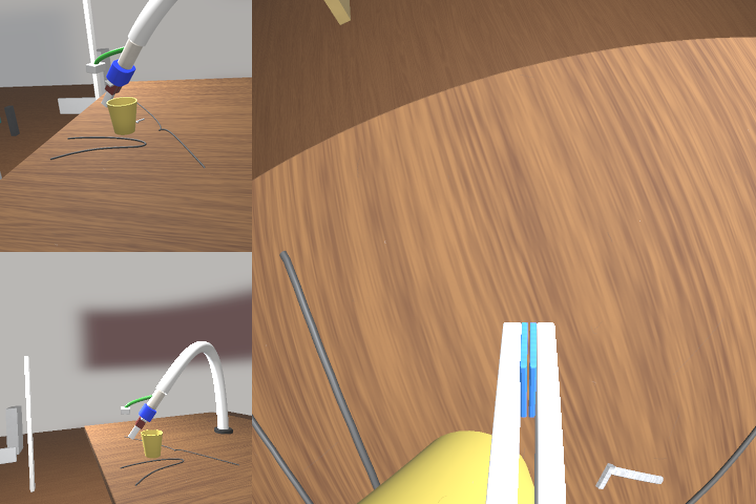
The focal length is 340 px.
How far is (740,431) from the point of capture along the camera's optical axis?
0.475 feet

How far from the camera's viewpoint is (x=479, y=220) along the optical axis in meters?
0.168

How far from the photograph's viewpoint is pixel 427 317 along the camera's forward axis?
164 millimetres

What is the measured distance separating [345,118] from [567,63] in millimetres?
1202

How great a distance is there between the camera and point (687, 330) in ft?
0.508

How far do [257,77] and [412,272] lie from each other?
5.808 feet

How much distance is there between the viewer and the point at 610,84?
0.173 metres

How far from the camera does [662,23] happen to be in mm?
1098

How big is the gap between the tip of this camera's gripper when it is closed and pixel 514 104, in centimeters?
13.5

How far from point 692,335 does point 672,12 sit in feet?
5.225

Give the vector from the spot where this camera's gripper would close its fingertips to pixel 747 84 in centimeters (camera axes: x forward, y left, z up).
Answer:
(7.2, -15.9, 14.5)

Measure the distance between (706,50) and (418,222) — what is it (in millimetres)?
219

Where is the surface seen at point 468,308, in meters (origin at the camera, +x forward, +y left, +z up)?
(0.163, 0.017, -0.027)

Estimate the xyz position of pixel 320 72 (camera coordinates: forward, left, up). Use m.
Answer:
(1.155, 0.795, 0.756)

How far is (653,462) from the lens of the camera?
14.7 cm

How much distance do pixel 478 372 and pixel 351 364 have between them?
2.75 inches

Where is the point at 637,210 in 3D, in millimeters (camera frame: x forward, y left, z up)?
(164, -69, 21)

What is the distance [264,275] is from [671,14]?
1.666m

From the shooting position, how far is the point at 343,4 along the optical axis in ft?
3.580

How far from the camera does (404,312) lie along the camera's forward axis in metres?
0.165
